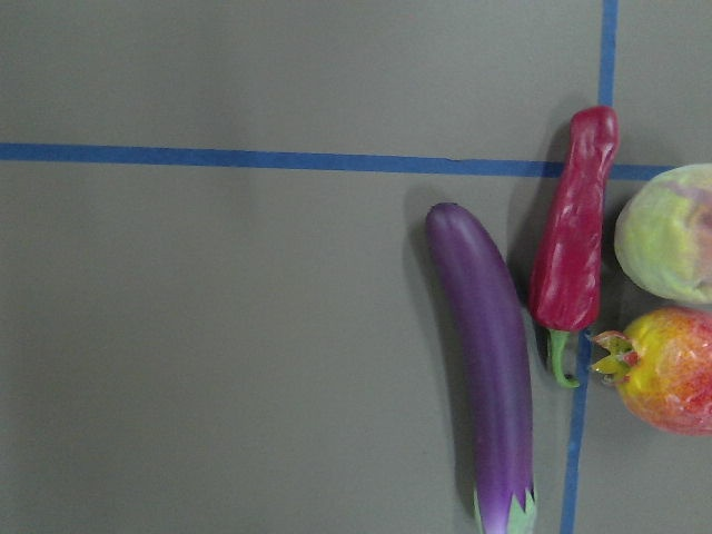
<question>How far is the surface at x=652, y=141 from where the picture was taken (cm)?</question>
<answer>I'd estimate 33.7 cm.</answer>
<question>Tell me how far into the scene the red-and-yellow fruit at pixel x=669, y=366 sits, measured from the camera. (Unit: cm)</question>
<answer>Depth: 29.2 cm.</answer>
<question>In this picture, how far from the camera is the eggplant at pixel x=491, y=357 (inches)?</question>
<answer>Approximately 12.1 in.</answer>
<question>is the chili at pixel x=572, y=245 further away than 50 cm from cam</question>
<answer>No</answer>
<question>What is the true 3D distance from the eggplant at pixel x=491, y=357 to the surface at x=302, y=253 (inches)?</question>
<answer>It comes to 5.2 in.</answer>
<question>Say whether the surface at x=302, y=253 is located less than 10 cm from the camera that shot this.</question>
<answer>No</answer>
